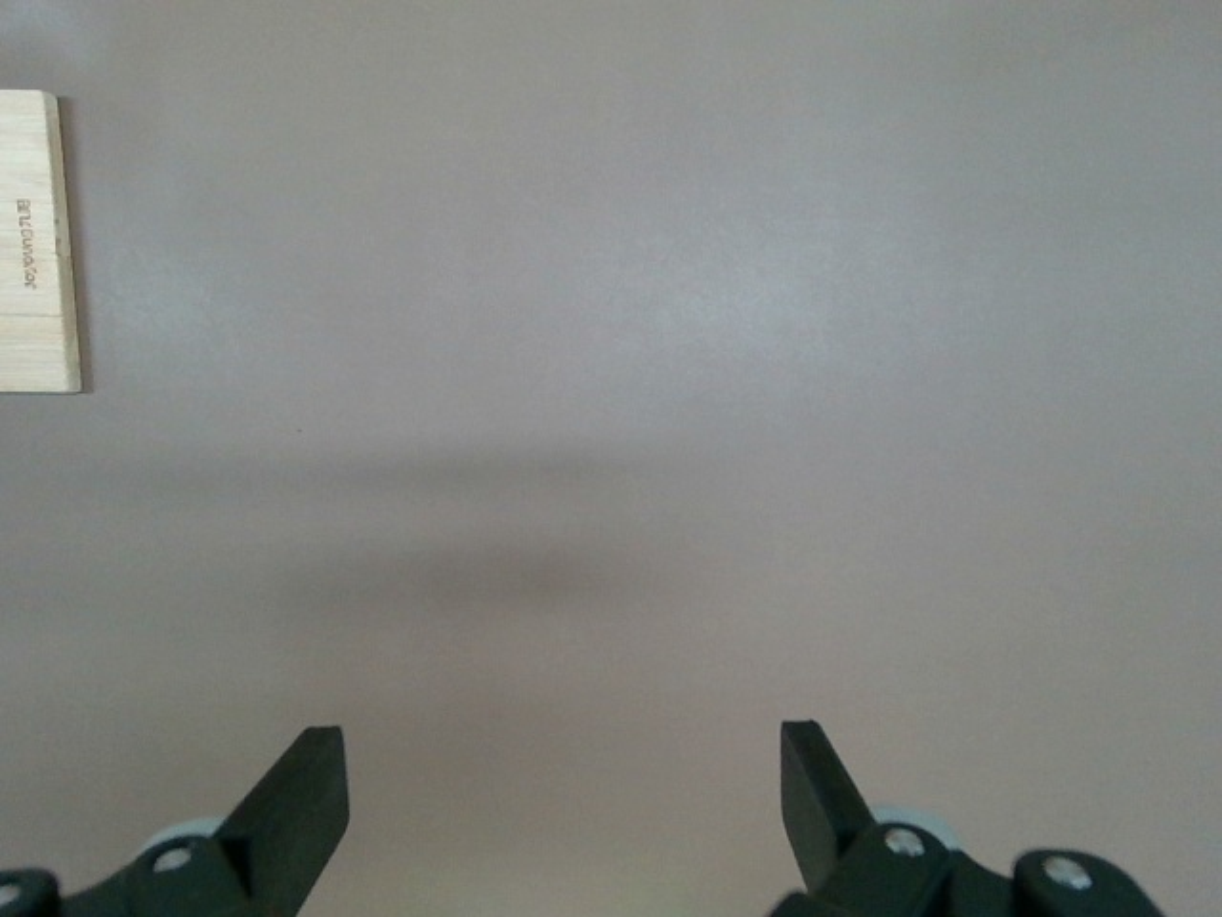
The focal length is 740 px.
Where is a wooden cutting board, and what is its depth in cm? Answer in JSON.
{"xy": [41, 358], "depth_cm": 60.2}
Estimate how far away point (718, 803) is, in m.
0.664
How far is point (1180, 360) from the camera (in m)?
0.598
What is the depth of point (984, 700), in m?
0.644
